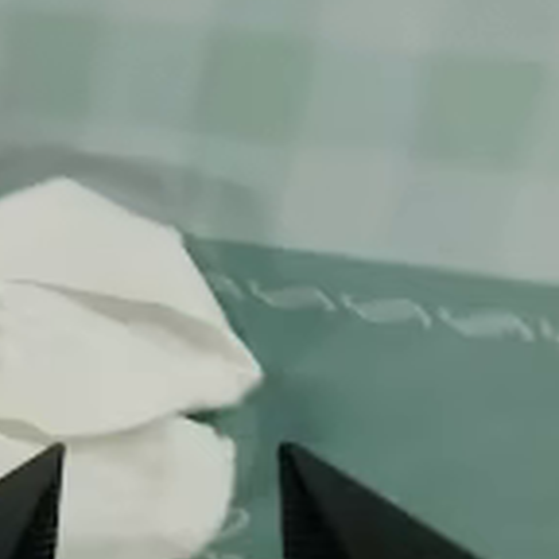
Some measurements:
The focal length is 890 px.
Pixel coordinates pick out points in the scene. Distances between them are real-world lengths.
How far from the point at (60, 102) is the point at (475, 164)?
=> Around 158 millimetres, point to point.
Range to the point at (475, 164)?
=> Roughly 334 millimetres.
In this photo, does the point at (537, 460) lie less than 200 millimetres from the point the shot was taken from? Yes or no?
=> no
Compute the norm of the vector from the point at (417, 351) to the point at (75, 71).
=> approx 170 millimetres
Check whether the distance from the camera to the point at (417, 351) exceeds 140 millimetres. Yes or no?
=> yes
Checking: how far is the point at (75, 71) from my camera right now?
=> Looks like 337 millimetres.
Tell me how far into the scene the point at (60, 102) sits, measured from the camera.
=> Around 341 millimetres.
